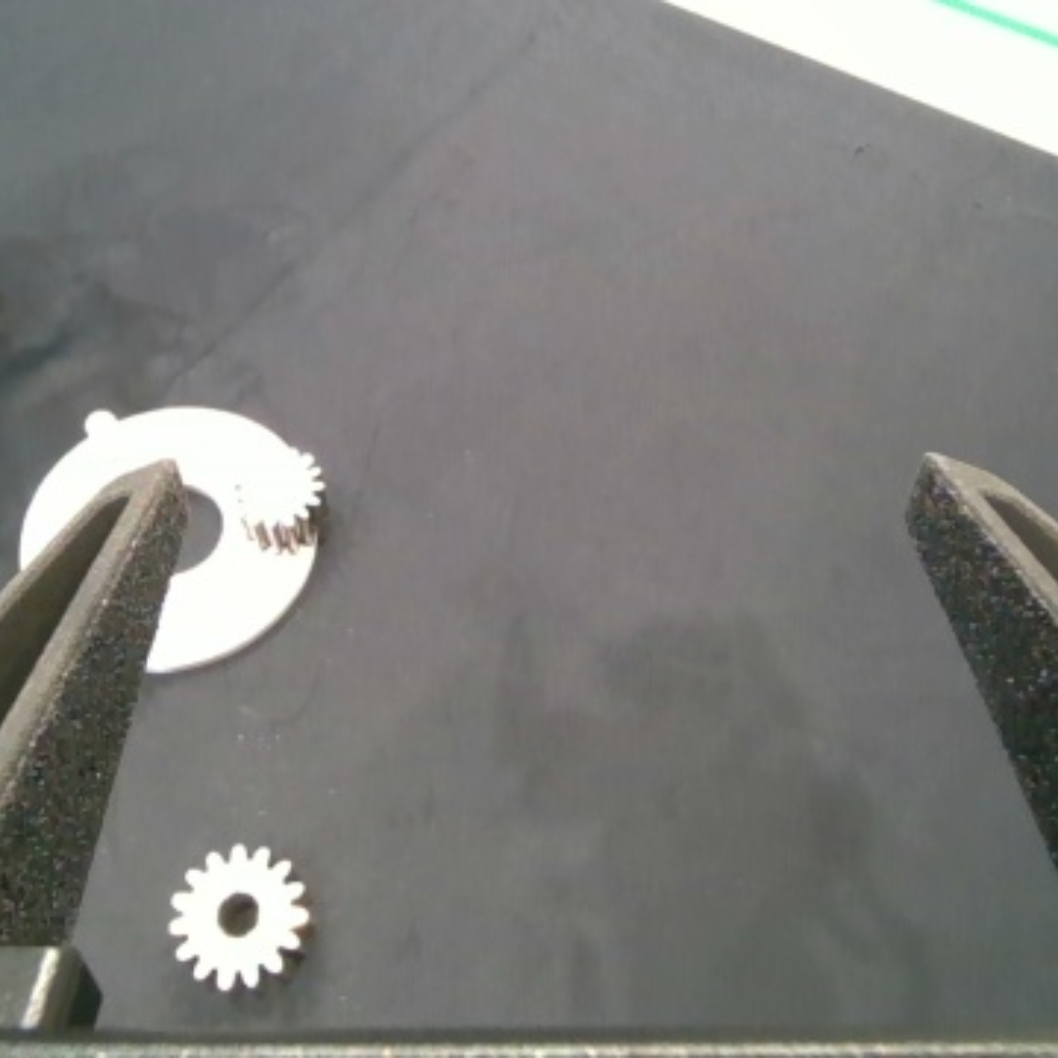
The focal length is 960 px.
How wide is the small silver short-toothed smaller gear seen at column 242, row 909, so I know how far to open the claw, in centimetres? Roughly is fine.
Answer:
5 cm or so.
